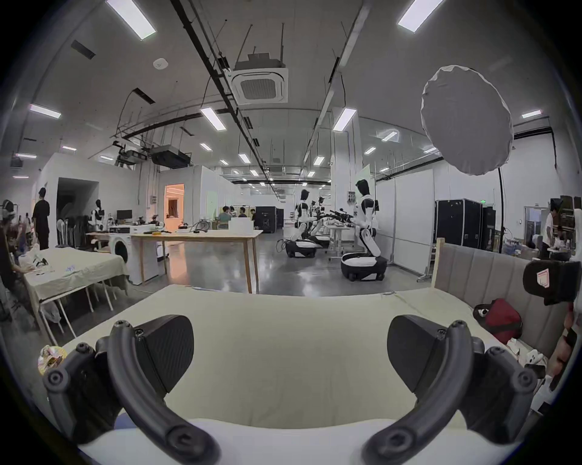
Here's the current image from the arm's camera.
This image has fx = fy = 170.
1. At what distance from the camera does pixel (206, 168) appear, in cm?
About 641.4cm
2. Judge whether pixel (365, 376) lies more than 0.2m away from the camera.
Yes
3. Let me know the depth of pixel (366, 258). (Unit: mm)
About 2483mm
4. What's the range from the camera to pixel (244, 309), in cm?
About 86.3cm
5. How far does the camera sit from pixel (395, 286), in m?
About 2.105m
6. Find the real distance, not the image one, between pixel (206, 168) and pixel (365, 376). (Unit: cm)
About 780.3cm
